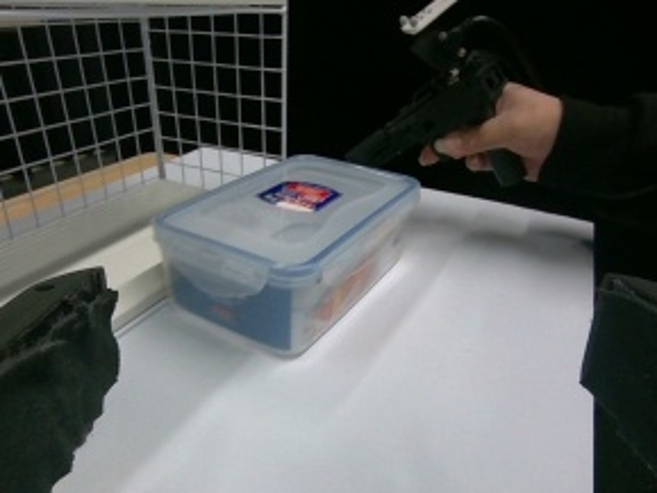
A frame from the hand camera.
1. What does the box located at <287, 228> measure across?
approximately 19.2 cm
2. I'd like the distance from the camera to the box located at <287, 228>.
approximately 31.8 cm
